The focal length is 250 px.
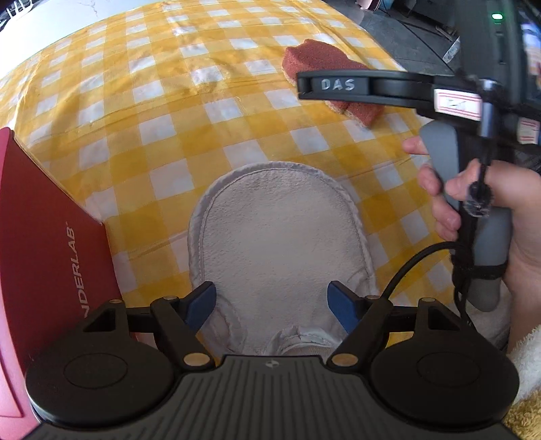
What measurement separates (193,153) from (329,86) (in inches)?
4.58

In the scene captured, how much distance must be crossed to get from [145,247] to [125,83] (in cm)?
18.1

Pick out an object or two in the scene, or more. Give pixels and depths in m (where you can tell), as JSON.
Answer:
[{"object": "red box", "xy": [44, 257]}, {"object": "yellow-and-white checked tablecloth", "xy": [142, 112], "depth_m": 0.195}]

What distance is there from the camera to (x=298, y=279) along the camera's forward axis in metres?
0.175

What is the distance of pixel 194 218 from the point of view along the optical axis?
17.1cm

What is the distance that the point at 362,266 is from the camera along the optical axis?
0.187m

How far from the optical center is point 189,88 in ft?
0.699

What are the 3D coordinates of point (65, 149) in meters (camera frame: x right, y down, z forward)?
(-0.190, -0.071, 0.167)

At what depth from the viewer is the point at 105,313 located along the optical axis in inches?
2.98

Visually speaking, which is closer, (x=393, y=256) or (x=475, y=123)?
(x=475, y=123)

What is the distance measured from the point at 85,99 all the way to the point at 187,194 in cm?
17.4

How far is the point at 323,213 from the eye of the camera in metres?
0.194

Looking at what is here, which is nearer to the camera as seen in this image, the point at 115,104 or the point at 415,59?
the point at 115,104

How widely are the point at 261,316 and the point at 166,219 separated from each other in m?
0.095

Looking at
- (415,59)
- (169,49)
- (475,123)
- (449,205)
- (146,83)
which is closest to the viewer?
(475,123)

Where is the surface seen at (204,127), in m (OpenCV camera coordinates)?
(-0.058, -0.086, 0.202)

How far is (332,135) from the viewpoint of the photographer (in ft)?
0.743

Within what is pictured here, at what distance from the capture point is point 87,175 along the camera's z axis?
0.548 ft
